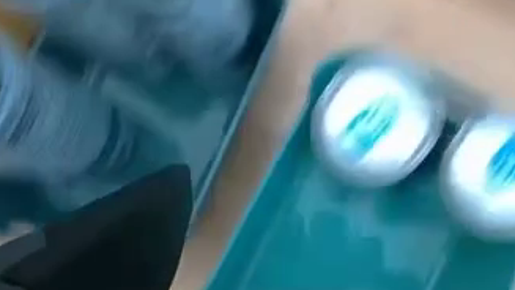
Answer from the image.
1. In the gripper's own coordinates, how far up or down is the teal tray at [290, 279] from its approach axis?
Down by 169 mm
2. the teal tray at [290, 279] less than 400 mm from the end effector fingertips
Yep
